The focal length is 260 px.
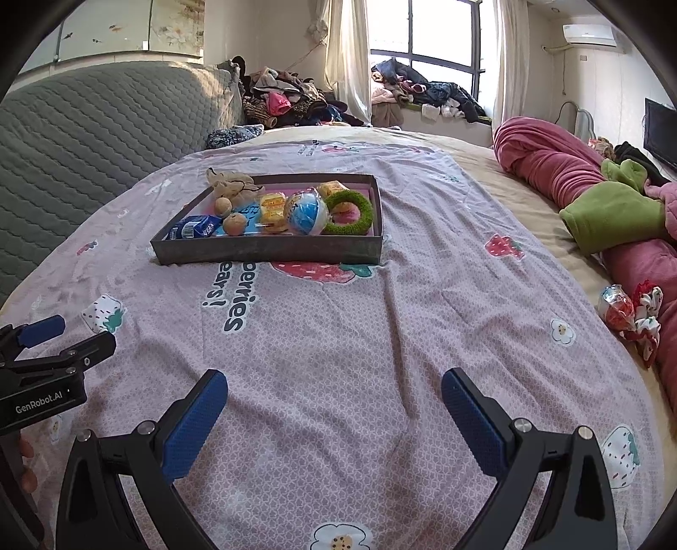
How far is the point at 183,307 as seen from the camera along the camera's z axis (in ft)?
0.738

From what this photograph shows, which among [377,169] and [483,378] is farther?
[377,169]

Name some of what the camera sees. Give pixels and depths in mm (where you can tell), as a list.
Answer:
- dark shallow tray (271, 254): 281 mm
- beige plush (229, 183): 368 mm
- blue-and-white ball (306, 212): 259 mm
- blue packet (195, 226): 304 mm
- green ring (349, 214)

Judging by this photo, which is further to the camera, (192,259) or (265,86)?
(265,86)

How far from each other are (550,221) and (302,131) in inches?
50.38

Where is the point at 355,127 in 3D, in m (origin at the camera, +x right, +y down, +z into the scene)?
(0.116, -1.002, 1.316)

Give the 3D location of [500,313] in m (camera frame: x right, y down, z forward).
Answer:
(0.152, 0.016, 0.206)

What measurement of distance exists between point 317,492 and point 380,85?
9.706 ft

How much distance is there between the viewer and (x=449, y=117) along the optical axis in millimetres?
2072

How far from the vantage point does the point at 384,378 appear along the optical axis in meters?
0.164

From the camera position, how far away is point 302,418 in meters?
0.141

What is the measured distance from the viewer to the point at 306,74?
5.923ft

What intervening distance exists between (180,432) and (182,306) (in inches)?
7.62

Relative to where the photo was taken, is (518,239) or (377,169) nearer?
(518,239)

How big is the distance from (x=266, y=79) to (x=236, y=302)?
207.7 centimetres

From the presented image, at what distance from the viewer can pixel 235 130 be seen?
1041 millimetres

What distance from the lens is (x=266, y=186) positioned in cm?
44.6

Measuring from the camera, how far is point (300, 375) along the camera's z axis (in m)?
0.164
